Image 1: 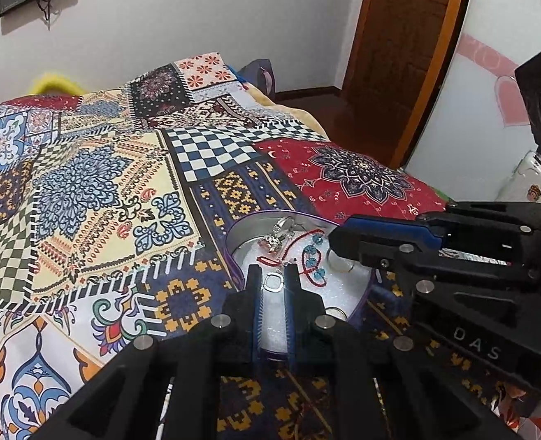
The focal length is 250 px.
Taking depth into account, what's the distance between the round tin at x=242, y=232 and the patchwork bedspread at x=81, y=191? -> around 18.0 cm
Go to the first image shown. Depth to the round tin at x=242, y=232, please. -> around 16.9 cm
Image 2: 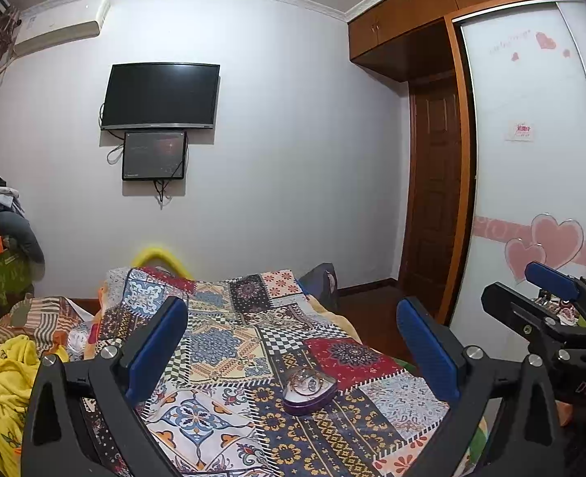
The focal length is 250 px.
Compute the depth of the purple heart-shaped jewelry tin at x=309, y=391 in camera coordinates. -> around 38.4 cm
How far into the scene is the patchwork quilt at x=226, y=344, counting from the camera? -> around 52.4 cm
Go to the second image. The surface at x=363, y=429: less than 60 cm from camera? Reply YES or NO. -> YES
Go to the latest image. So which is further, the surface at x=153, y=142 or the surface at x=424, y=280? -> the surface at x=424, y=280
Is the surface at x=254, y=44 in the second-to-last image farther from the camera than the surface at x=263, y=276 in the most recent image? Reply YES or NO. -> YES
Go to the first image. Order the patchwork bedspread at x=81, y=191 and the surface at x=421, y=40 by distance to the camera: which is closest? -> the patchwork bedspread at x=81, y=191
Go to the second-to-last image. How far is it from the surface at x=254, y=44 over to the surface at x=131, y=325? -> around 159.7 cm
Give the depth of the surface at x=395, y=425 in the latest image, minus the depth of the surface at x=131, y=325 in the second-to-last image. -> 14.2 cm
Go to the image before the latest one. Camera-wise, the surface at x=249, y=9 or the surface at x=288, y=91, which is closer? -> the surface at x=249, y=9
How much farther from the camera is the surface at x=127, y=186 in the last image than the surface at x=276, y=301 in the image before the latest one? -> 115.0 cm
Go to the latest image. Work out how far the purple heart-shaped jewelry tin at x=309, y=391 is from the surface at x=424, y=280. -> around 196.0 cm
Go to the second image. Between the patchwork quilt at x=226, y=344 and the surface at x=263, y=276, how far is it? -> around 50.4 cm
